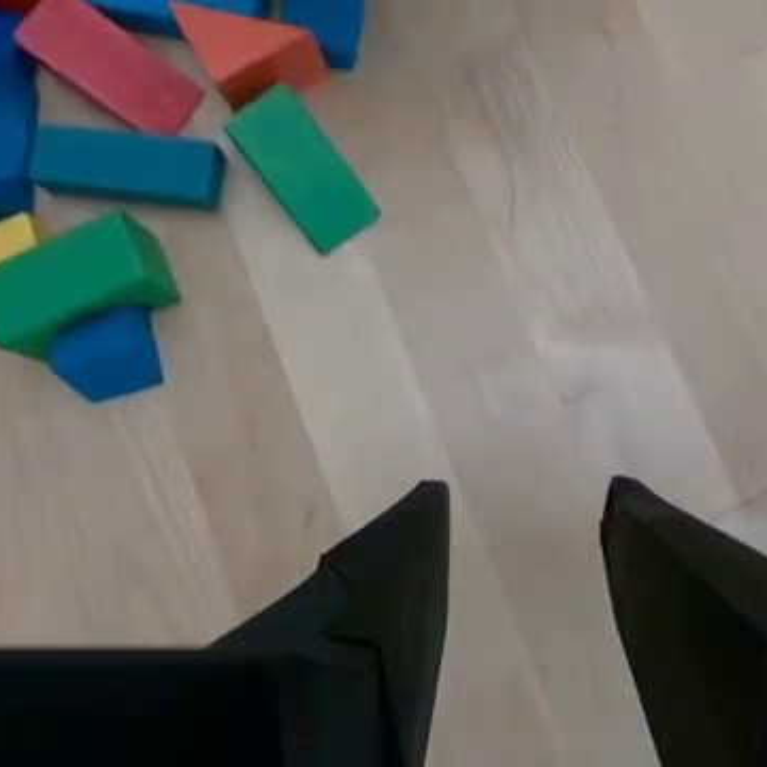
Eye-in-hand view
Prompt: Working left-to-right across the frame, which of the blue block at pixel (128, 167) and the green block at pixel (280, 139) gets handled last, the green block at pixel (280, 139) or the blue block at pixel (128, 167)?
Response: The green block.

Prompt: Poking the blue block at pixel (128, 167) so it drifts away from the green block at pixel (280, 139): right or left side, as the camera sees it?
Response: Right.

